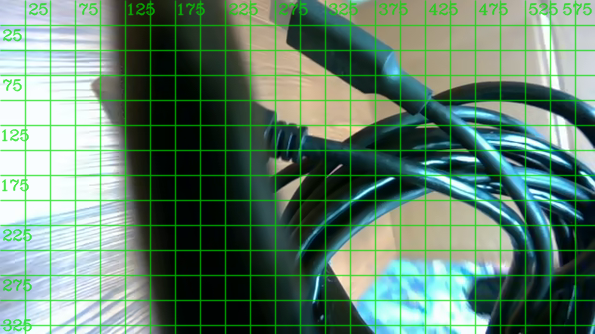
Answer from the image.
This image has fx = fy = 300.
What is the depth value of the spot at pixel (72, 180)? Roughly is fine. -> 303 mm
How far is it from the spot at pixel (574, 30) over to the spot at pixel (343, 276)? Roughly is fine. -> 742 mm
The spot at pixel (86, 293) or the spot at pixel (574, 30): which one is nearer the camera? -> The spot at pixel (86, 293)
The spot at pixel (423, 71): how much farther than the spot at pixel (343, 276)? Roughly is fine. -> 159 mm
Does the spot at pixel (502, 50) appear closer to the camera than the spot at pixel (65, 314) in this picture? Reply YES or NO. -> NO
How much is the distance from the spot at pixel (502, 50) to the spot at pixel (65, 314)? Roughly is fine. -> 949 mm
